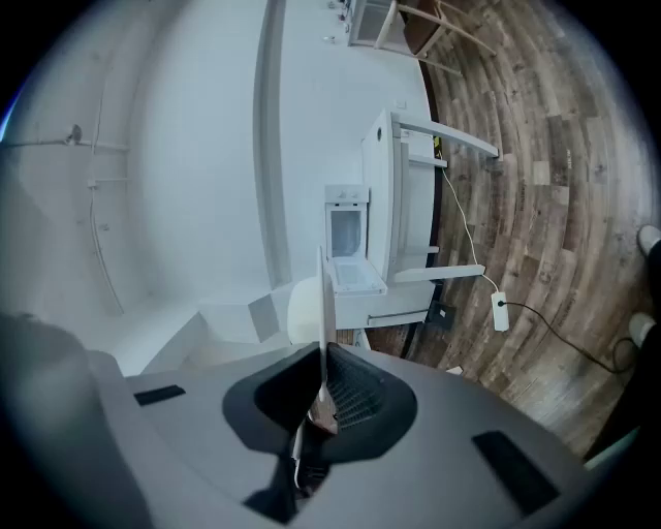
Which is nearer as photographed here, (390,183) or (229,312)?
(390,183)

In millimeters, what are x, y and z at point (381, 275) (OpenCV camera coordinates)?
(240, 58, 723)

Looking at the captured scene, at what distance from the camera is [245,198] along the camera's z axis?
955mm

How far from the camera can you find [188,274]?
111.3 centimetres

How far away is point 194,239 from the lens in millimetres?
1016

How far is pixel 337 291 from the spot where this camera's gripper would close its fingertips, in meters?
0.512

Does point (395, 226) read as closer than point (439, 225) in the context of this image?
Yes

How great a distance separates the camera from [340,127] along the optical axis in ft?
3.122

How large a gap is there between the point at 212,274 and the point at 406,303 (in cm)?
163.9

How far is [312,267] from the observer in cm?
132.6

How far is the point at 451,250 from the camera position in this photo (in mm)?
1100

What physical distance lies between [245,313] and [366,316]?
0.939m

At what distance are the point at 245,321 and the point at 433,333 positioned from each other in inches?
64.93

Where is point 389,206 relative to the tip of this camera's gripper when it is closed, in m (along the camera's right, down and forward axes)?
(0.255, -0.295, 0.509)

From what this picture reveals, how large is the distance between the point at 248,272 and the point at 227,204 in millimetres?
533

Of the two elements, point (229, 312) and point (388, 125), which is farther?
point (229, 312)

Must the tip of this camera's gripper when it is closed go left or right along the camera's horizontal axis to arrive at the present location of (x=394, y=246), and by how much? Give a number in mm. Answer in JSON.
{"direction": "right", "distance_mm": 292}

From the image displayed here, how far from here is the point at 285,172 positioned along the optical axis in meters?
1.053

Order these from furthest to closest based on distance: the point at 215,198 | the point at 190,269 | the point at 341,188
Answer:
1. the point at 190,269
2. the point at 215,198
3. the point at 341,188

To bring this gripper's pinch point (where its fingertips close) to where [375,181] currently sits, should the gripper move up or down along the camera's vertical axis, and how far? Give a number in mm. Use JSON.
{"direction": "up", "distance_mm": 474}

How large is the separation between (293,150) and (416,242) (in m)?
1.264

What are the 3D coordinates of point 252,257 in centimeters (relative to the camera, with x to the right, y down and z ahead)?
(-59.2, -4.1, 110.1)

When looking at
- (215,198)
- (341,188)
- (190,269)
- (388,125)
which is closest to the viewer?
(388,125)

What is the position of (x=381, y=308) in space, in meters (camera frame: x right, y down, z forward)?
(0.403, 0.362, 1.190)

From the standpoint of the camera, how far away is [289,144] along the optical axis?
3.216ft

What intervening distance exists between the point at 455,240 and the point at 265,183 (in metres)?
1.564

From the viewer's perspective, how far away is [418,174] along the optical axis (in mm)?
1097
